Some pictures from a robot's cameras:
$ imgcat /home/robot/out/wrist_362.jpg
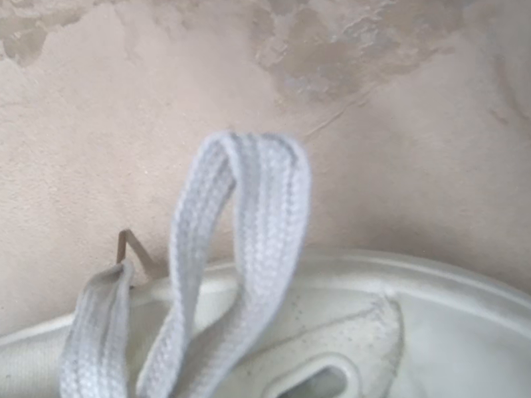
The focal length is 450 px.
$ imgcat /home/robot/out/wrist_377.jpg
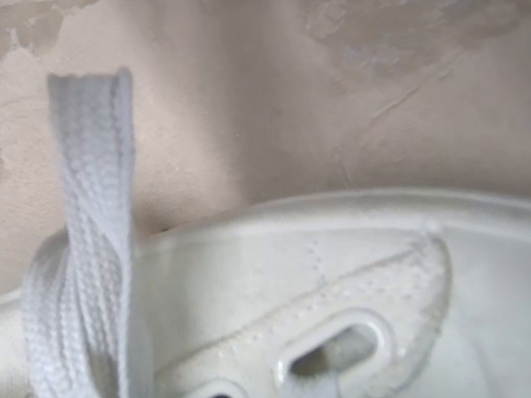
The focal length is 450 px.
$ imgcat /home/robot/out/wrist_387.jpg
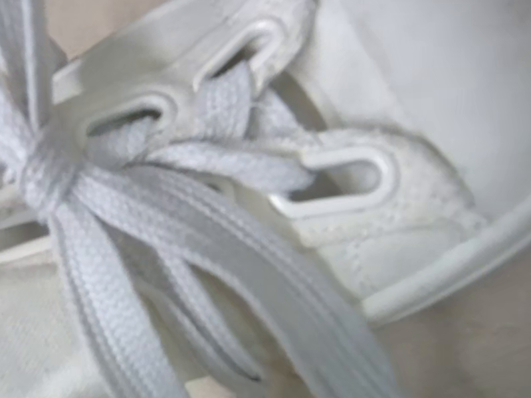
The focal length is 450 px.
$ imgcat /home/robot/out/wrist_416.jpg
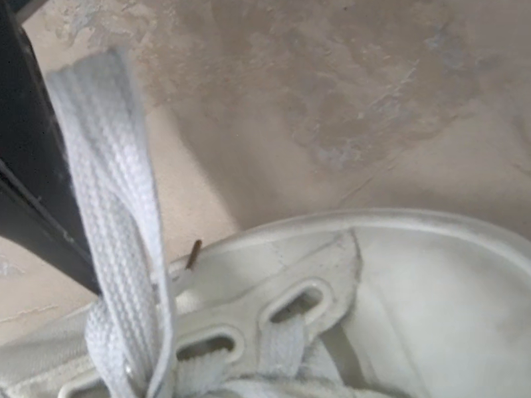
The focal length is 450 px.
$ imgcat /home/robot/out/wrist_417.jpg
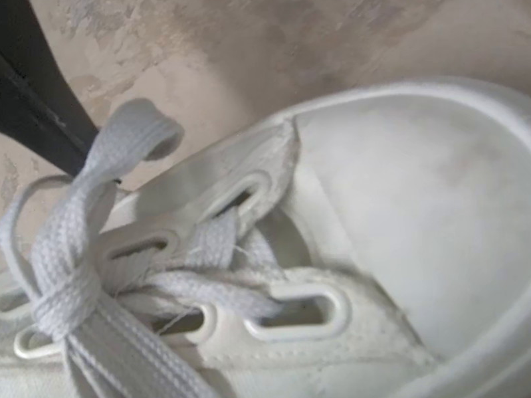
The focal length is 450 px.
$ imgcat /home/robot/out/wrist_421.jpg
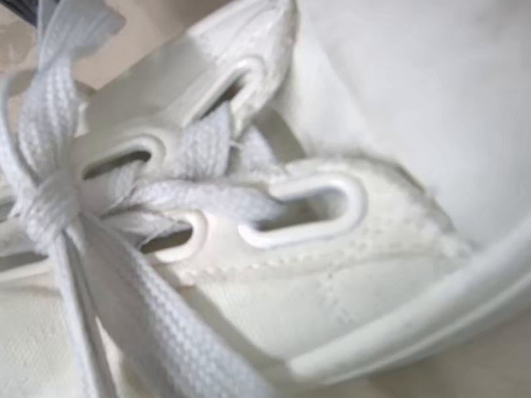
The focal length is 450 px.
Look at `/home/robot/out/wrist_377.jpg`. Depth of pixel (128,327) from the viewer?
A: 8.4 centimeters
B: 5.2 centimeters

A: 8.4 centimeters

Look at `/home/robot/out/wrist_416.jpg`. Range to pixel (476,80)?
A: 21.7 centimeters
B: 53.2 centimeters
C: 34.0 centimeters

A: 21.7 centimeters

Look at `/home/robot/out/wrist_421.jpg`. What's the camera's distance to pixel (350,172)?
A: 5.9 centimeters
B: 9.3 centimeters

B: 9.3 centimeters

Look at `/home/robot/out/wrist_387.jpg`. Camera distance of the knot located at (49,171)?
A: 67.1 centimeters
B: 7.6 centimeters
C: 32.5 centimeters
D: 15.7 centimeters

B: 7.6 centimeters

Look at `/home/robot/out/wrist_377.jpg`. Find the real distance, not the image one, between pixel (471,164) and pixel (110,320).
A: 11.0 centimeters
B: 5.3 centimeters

A: 11.0 centimeters

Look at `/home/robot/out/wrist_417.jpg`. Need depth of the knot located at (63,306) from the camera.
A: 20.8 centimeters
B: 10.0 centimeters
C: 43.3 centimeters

B: 10.0 centimeters

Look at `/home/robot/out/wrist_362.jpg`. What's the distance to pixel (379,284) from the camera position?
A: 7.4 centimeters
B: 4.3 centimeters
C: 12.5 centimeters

C: 12.5 centimeters

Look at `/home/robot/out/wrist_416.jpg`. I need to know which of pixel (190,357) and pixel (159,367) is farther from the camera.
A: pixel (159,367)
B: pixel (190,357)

B: pixel (190,357)

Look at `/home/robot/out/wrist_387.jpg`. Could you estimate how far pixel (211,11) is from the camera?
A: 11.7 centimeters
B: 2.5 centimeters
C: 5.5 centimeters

A: 11.7 centimeters

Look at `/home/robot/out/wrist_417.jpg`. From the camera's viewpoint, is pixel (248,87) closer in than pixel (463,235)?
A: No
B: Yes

A: No

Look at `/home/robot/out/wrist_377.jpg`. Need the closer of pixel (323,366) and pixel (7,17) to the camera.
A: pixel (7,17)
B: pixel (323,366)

B: pixel (323,366)

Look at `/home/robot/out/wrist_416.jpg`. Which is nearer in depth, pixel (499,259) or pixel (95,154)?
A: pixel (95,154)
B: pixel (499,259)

A: pixel (95,154)

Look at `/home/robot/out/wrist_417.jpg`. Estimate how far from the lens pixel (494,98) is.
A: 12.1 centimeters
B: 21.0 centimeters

A: 12.1 centimeters

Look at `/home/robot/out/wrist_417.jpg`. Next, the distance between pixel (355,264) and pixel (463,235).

2.1 centimeters

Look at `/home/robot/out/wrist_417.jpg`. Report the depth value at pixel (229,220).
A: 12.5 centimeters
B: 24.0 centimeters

A: 12.5 centimeters

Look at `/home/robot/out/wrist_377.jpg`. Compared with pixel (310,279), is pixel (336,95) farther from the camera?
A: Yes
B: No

A: Yes

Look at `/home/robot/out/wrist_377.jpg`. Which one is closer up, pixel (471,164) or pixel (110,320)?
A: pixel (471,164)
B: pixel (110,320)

B: pixel (110,320)

